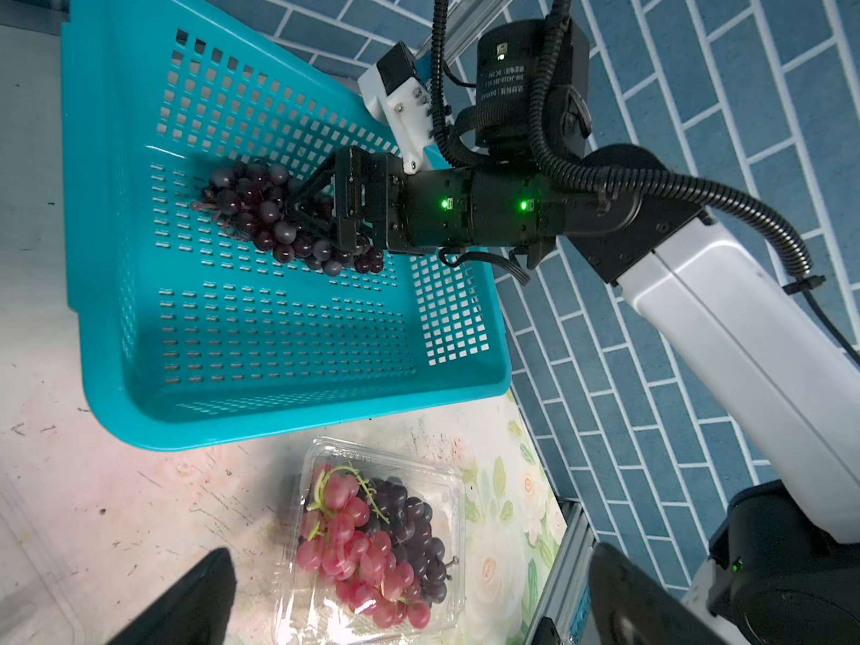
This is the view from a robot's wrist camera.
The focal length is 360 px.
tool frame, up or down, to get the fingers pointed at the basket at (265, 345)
down

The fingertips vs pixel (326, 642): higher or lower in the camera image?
higher

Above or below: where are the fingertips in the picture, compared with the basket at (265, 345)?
below

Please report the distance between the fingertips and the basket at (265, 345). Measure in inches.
10.2

